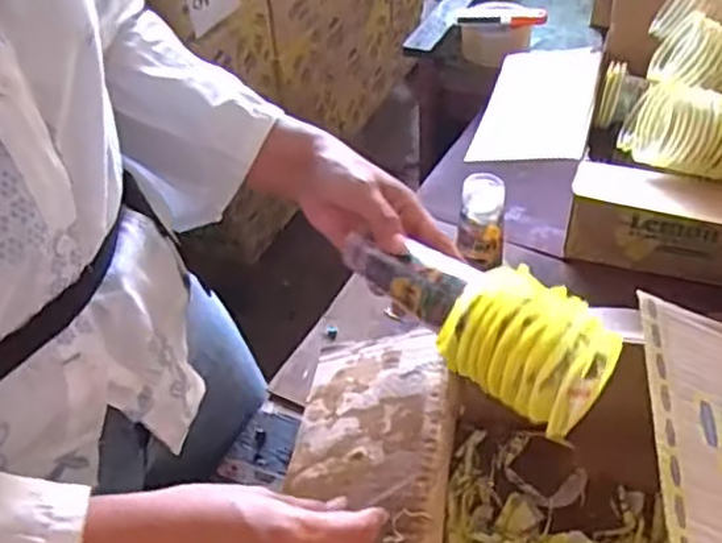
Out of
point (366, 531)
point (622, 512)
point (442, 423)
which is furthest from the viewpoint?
point (622, 512)

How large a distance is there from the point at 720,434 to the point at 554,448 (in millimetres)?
181

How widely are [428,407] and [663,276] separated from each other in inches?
15.21

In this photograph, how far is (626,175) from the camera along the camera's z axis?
72.2cm

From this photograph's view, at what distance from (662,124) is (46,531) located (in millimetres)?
590

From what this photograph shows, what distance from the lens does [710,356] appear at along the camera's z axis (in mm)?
525

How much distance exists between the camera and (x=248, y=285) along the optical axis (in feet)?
5.866

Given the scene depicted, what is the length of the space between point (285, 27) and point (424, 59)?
0.578 m

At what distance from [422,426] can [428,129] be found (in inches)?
26.80

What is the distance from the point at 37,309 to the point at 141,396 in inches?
3.92

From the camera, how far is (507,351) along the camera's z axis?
0.456m

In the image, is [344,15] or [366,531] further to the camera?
[344,15]

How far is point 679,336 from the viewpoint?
1.705 feet

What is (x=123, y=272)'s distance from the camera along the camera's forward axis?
0.483 metres

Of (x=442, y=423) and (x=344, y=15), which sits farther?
(x=344, y=15)

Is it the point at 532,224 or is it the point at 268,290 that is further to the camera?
the point at 268,290

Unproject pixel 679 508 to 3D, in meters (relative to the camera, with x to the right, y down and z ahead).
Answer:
(0.183, 0.136, 0.432)

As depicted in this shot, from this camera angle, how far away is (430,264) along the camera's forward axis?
0.511 meters

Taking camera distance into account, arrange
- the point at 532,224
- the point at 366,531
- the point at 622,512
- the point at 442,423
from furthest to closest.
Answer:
the point at 532,224 > the point at 622,512 > the point at 442,423 > the point at 366,531

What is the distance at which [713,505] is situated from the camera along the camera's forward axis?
17.58 inches

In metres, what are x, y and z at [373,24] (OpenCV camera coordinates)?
(0.034, -0.661, 2.016)

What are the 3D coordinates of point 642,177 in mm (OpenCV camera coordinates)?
(270, -90, 722)

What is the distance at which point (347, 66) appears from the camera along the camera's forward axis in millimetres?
1896
